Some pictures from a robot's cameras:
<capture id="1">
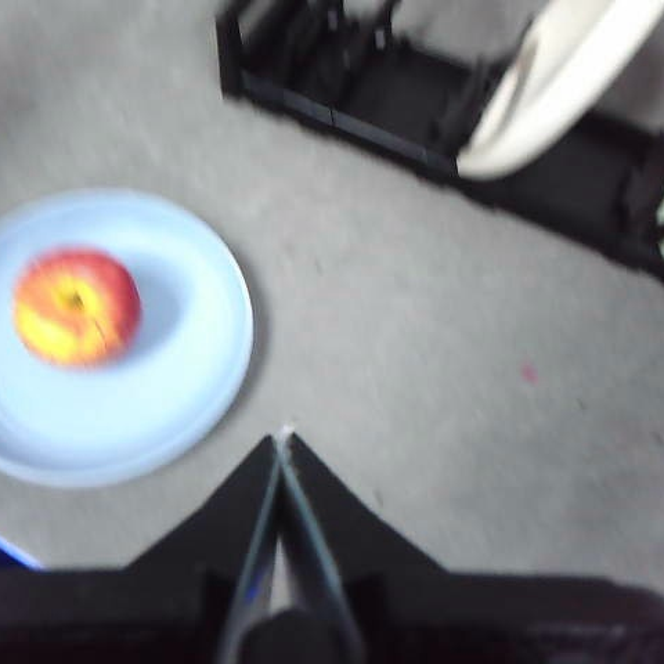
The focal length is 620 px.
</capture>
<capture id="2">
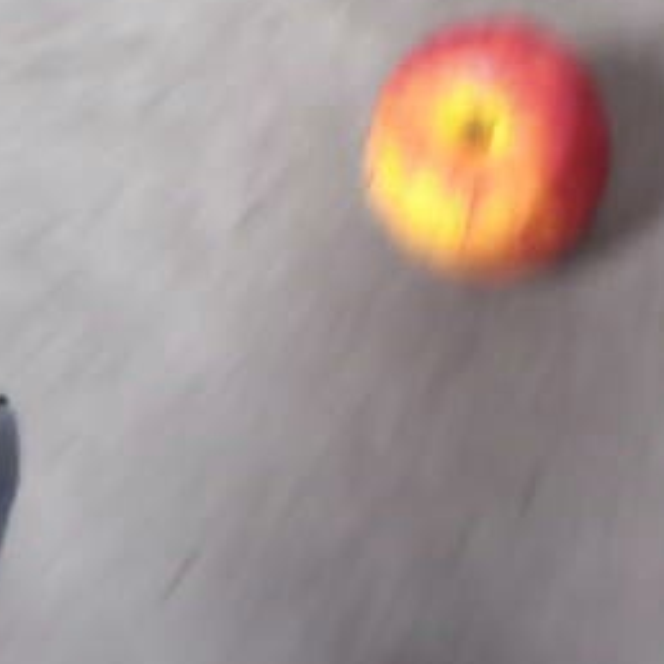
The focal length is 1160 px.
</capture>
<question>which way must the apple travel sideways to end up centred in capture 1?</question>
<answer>right</answer>
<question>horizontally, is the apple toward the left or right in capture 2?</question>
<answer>right</answer>
